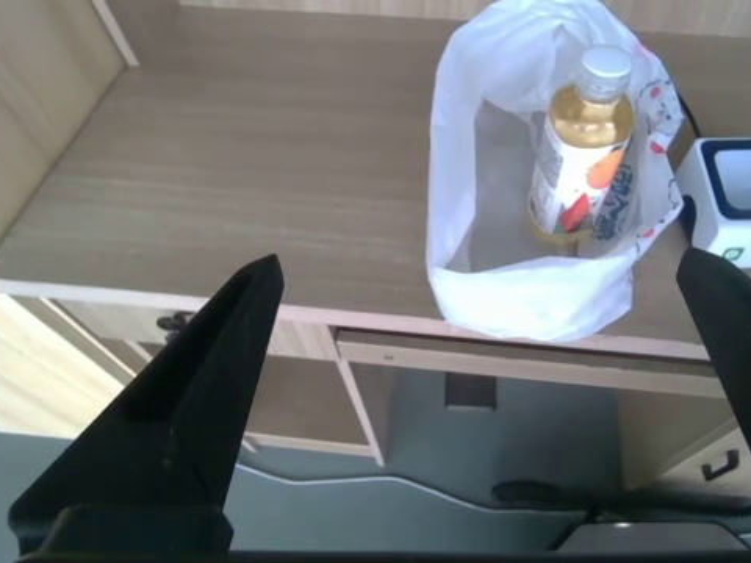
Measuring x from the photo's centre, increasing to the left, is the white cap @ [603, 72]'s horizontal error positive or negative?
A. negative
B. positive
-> A. negative
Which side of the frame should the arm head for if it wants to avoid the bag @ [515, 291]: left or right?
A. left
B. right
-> A. left
